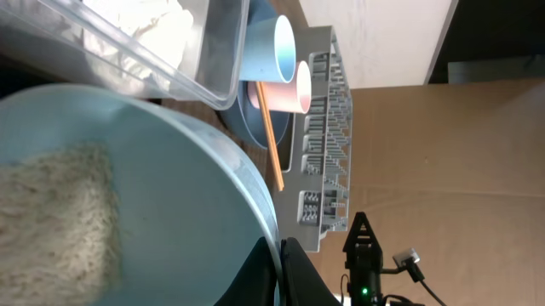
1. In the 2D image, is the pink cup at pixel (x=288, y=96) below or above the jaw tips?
Above.
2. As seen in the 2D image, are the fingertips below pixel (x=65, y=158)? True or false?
True.
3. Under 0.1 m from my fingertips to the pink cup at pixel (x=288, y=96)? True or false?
False.
